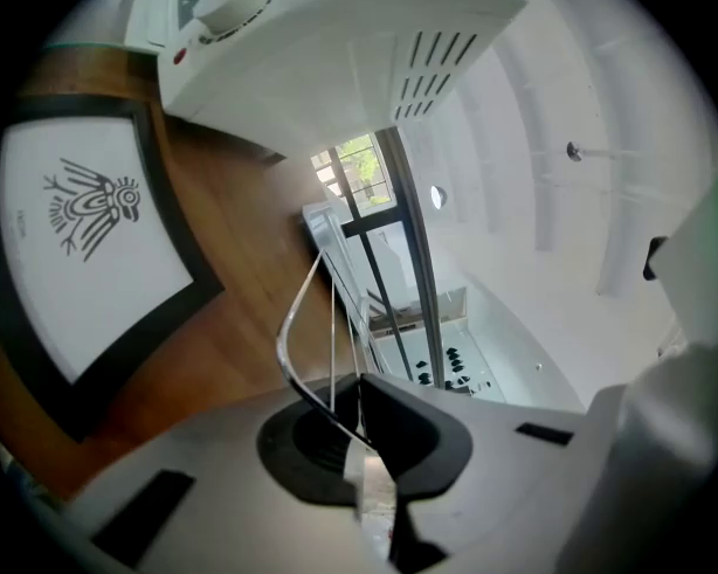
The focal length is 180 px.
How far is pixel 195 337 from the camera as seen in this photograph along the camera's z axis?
0.080 m

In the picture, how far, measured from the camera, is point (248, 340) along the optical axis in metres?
0.120

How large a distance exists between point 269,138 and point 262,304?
0.617ft

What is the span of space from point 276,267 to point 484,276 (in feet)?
10.449

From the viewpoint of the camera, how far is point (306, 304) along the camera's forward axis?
230mm

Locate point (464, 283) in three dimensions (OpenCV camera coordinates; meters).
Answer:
(2.283, -0.078, 3.483)

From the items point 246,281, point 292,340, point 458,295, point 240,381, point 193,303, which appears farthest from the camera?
point 458,295

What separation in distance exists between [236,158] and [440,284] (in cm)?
388.8

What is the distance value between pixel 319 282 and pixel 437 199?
159.96 inches

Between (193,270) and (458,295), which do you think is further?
(458,295)

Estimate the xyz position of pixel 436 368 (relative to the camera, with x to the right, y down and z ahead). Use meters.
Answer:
(0.515, 0.542, 1.051)

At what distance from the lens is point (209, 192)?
108mm

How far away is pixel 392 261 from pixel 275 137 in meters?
2.216

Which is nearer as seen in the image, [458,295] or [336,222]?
[336,222]

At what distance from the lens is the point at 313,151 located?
0.244 metres

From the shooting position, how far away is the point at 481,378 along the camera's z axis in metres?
2.930

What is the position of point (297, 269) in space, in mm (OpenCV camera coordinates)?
(-82, -24, 227)

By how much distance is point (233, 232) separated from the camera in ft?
0.424

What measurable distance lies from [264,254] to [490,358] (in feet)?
14.422

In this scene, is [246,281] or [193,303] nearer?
[193,303]

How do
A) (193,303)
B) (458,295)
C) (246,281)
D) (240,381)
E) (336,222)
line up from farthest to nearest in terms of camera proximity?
(458,295) → (336,222) → (246,281) → (240,381) → (193,303)

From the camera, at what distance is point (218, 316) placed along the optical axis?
0.326 ft

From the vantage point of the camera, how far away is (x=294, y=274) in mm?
215
